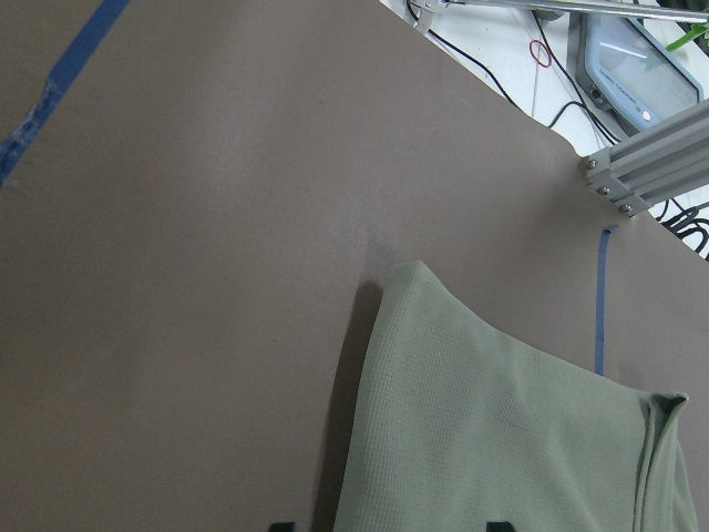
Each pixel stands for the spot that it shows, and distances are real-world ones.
(1) Kindly provide the distance between the spot at pixel x=330, y=320 and the spot at pixel x=195, y=115. Answer in a sentence.
Solution: The direct distance between the spot at pixel x=330, y=320 and the spot at pixel x=195, y=115 works out to 13.0 centimeters.
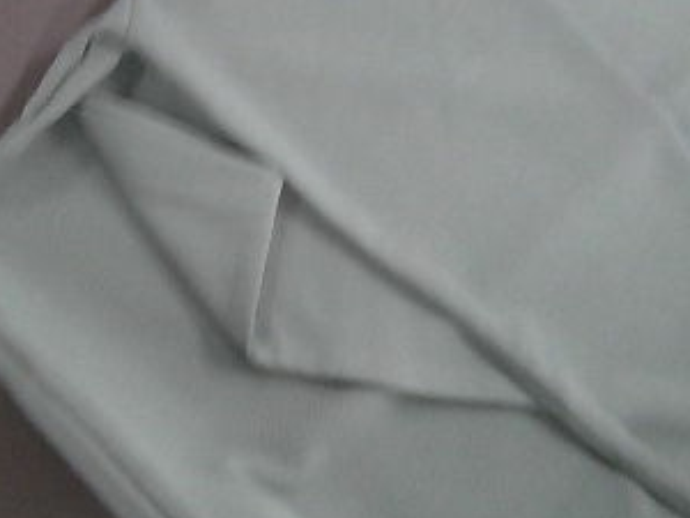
(2) Kindly provide the distance between the spot at pixel x=431, y=282 and the spot at pixel x=74, y=512. Answer in a sentence.
Solution: The direct distance between the spot at pixel x=431, y=282 and the spot at pixel x=74, y=512 works out to 18.2 centimeters.
